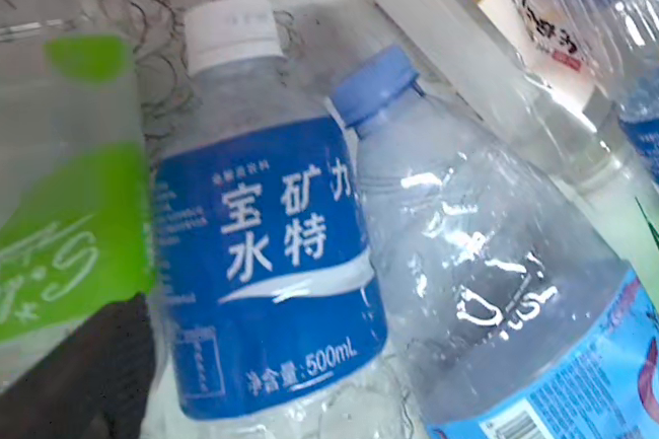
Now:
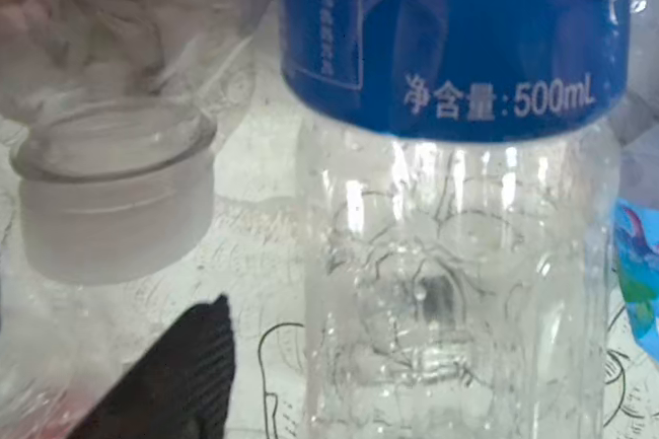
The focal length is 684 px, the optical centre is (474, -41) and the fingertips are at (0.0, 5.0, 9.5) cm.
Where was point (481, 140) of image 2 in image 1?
[296, 398]
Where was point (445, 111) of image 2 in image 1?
[270, 386]
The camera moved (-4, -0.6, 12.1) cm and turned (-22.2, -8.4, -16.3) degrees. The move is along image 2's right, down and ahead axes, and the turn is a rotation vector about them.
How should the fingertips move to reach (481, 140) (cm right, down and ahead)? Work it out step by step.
Same point in image 1: (296, 398)
Lens distortion: small
Without the rotation = (296, 398) rotated by (22.2, 8.4, 16.3) degrees = (353, 40)
Shift in x = 353 − 481 = -128 px
Pixels from centre = 353 − 474 = -121 px
Depth = (focal length × move right − pixels from centre × move ahead) / shift = (684 × (-4) − (-121) × 12.1) / (-128) = (-2736 − (-1464.1)) / (-128) = -1271.9 / (-128) = 9.9 cm
Right of the camera = (x − centre x) × depth / focal length = (481 − 474) × 9.9 / 684 = 0.1 cm
Down from the camera = (y − centre y) × depth / focal length = (140 − (-41)) × 9.9 / 684 = 2.6 cm
From the fingertips = (right, down, depth) − fingertips = (0.1, 2.6, 9.9) − (0.0, 5.0, 9.5) = (0.1, -2.4, 0.4) cm
Between the fingers? no
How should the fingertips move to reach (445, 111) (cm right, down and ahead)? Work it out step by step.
Same point in image 1: (270, 386)
Lens distortion: small, but non-square pixels can throw off triangulation
Depth ≈ 10.5 cm
Right of the camera = (x − centre x) × depth / focal length = (445 − 474) × 10.5 / 684 = -0.4 cm
Down from the camera = (y − centre y) × depth / focal length = (111 − (-41)) × 10.5 / 684 = 2.3 cm
From the fingertips = (right, down, depth) − fingertips = (-0.4, 2.3, 10.5) − (0.0, 5.0, 9.5) = (-0.4, -2.7, 1.0) cm
Between the fingers? no
